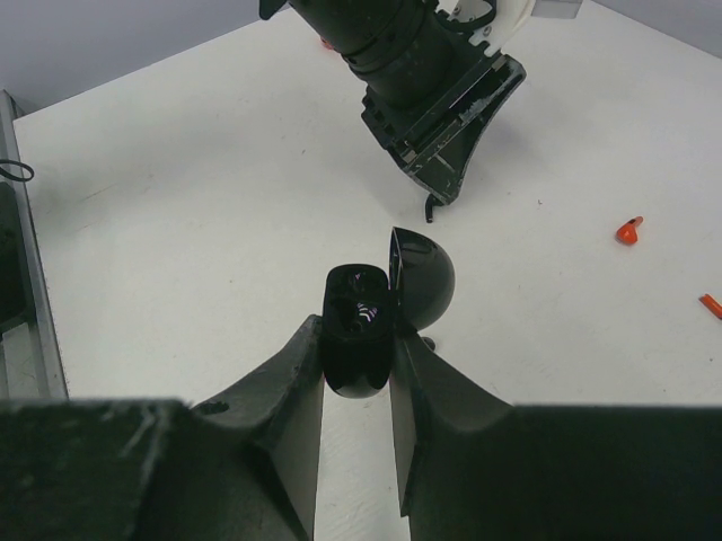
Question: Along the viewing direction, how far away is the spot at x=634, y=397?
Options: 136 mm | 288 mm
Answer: 288 mm

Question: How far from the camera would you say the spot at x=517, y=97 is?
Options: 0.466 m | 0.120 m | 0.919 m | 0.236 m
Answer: 0.466 m

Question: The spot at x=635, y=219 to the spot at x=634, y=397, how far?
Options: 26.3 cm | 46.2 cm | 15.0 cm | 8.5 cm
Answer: 15.0 cm

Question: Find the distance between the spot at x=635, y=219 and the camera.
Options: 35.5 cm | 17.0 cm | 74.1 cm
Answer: 35.5 cm

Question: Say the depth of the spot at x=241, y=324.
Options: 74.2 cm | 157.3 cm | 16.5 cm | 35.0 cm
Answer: 35.0 cm

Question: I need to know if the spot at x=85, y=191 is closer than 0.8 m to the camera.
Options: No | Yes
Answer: Yes

